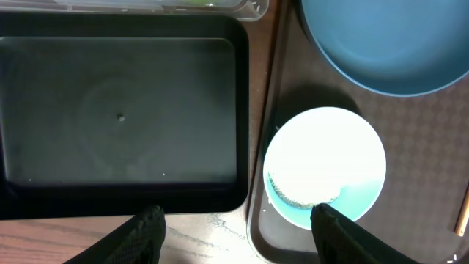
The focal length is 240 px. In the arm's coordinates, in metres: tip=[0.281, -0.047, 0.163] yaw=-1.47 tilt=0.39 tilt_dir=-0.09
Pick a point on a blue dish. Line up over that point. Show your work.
Blue dish: at (393, 42)
Spot straight below the gripper: (223, 151)
Offset right in the image ≈ 0.190 m
Offset up in the image ≈ 0.123 m
Image right, in the arm's axes = (cos(yaw), sin(yaw)) = (cos(-1.47), sin(-1.47)) = (0.101, -0.995)
Image up, in the arm's axes = (-sin(yaw), cos(yaw)) = (0.995, 0.101)
Move = offset right * image right + offset up * image up = 0.190 * (0.101, -0.995) + 0.123 * (0.995, 0.101) = (0.142, -0.177) m
New position = tip + move = (0.281, -0.047) + (0.142, -0.177) = (0.423, -0.224) m
Length of the move = sqrt(0.142^2 + (-0.177)^2) = 0.227 m
Lined up before moving (within 0.02 m)? 0.227 >= 0.02, so no
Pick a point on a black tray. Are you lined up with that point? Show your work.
Black tray: at (124, 85)
Spot straight below the gripper: (223, 151)
Offset right in the image ≈ -0.105 m
Offset up in the image ≈ 0.072 m
Image right, in the arm's axes = (cos(yaw), sin(yaw)) = (cos(-1.47), sin(-1.47)) = (0.101, -0.995)
Image up, in the arm's axes = (-sin(yaw), cos(yaw)) = (0.995, 0.101)
Move = offset right * image right + offset up * image up = -0.105 * (0.101, -0.995) + 0.072 * (0.995, 0.101) = (0.061, 0.112) m
New position = tip + move = (0.281, -0.047) + (0.061, 0.112) = (0.342, 0.065) m
Length of the move = sqrt(0.061^2 + 0.112^2) = 0.128 m
Lined up (within 0.02 m)? 0.128 >= 0.02, so no
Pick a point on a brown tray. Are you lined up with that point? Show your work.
Brown tray: at (421, 124)
Spot straight below the gripper: (223, 151)
Offset right in the image ≈ 0.233 m
Offset up in the image ≈ 0.033 m
Image right, in the arm's axes = (cos(yaw), sin(yaw)) = (cos(-1.47), sin(-1.47)) = (0.101, -0.995)
Image up, in the arm's axes = (-sin(yaw), cos(yaw)) = (0.995, 0.101)
Move = offset right * image right + offset up * image up = 0.233 * (0.101, -0.995) + 0.033 * (0.995, 0.101) = (0.056, -0.229) m
New position = tip + move = (0.281, -0.047) + (0.056, -0.229) = (0.337, -0.276) m
Length of the move = sqrt(0.056^2 + (-0.229)^2) = 0.236 m
Lined up (within 0.02 m)? 0.236 >= 0.02, so no
